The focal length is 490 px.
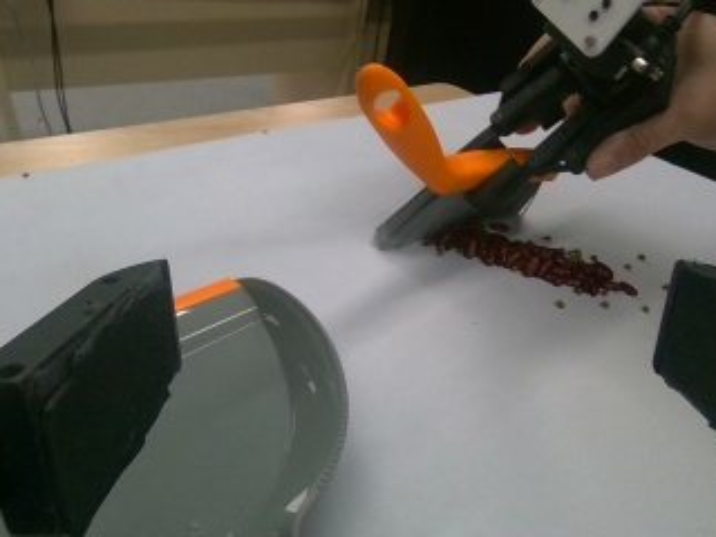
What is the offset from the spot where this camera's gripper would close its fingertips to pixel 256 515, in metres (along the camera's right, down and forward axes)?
(-0.050, 0.086, 0.068)

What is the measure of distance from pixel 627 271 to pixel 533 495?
0.724 ft

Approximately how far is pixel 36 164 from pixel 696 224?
22.43 inches

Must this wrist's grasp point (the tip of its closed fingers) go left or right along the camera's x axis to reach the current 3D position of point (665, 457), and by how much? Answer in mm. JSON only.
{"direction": "right", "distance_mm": 135}

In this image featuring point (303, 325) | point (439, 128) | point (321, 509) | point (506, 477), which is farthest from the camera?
point (439, 128)

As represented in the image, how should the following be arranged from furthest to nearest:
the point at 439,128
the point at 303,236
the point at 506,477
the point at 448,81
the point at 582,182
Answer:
the point at 448,81 → the point at 439,128 → the point at 582,182 → the point at 303,236 → the point at 506,477

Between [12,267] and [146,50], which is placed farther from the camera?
[146,50]

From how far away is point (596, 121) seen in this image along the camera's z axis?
0.271 meters

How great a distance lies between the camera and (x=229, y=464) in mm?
197

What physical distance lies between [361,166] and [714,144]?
25.8 cm

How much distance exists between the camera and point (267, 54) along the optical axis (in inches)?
62.61

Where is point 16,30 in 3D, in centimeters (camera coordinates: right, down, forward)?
(-85.0, -59.5, 120.4)

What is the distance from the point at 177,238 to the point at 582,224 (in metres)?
0.321

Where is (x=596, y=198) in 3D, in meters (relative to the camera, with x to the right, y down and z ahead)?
(0.226, -0.067, 0.456)

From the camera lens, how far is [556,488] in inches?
8.20

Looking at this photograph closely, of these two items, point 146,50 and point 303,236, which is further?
point 146,50

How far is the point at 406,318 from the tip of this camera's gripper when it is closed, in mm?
172

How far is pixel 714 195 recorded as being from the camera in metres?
0.508

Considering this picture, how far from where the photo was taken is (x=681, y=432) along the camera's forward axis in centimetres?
24.2

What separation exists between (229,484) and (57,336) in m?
0.149

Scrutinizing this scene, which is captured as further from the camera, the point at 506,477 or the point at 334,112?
the point at 334,112

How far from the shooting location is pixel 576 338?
28.9 cm

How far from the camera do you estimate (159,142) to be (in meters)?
0.436

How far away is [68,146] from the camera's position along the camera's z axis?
0.410 meters

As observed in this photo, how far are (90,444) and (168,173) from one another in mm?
348

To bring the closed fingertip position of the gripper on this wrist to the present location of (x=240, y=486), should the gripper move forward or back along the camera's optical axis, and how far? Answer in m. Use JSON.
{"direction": "forward", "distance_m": 0.078}

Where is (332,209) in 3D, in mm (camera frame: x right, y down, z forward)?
(-19, -45, 367)
